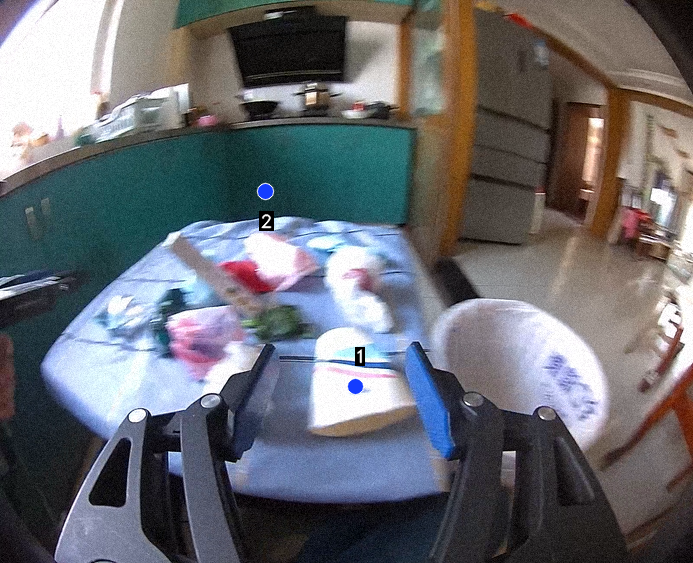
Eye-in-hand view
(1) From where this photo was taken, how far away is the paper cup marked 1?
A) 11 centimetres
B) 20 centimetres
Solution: B
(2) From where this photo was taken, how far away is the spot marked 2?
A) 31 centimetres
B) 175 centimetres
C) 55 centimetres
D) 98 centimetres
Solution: B
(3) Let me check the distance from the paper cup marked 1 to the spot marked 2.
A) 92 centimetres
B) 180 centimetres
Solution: B
